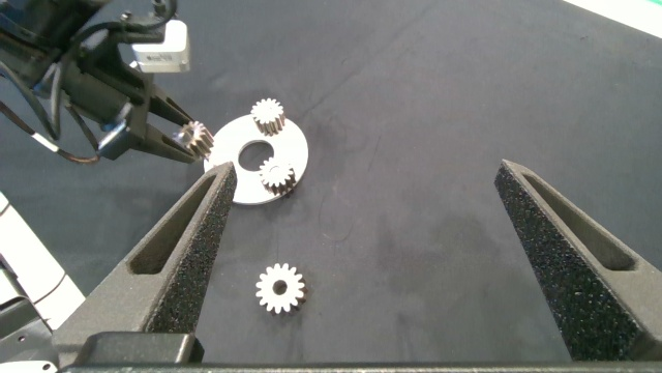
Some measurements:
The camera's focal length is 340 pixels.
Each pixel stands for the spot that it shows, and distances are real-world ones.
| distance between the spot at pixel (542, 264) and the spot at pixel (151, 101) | 38.8 centimetres |
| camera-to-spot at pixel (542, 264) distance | 9.5 centimetres |
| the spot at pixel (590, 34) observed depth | 52.1 centimetres |
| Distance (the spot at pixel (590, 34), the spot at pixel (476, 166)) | 31.5 centimetres |
